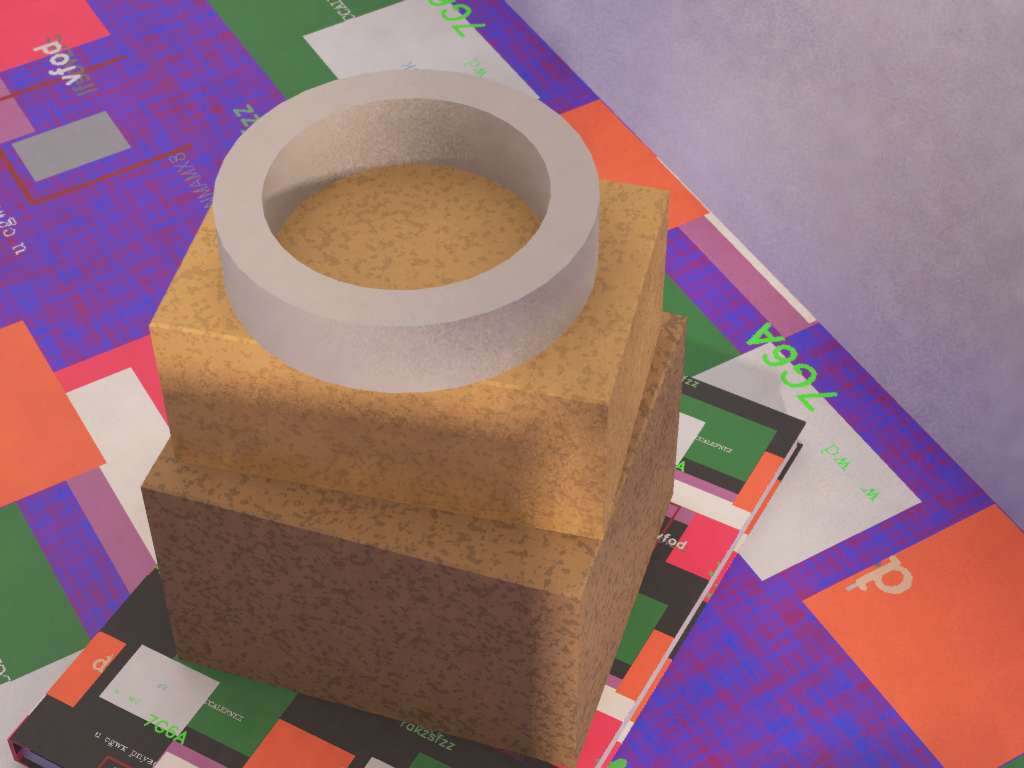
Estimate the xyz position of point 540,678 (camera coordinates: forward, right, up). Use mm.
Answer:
(567, 8, -83)

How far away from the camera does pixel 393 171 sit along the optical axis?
0.568 meters

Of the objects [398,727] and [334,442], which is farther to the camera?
[398,727]

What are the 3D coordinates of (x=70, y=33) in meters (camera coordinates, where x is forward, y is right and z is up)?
(0.865, -0.191, 0.152)

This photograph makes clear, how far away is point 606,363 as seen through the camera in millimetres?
516

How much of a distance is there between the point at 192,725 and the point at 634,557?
0.144 m

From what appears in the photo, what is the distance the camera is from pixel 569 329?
52.4 cm

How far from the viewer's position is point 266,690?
0.616 metres

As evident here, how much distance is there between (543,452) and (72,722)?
0.608 ft

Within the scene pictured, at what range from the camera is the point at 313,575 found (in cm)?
56.7

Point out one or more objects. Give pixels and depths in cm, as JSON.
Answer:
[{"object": "box", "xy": [439, 441], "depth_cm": 53.3}]

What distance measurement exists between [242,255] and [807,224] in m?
0.277

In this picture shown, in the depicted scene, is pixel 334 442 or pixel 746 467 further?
pixel 746 467

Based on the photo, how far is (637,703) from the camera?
62.3 centimetres

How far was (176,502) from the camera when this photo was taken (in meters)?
0.563

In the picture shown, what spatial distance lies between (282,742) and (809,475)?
8.17 inches

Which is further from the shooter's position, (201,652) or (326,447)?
(201,652)

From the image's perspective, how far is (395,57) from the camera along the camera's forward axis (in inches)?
33.54
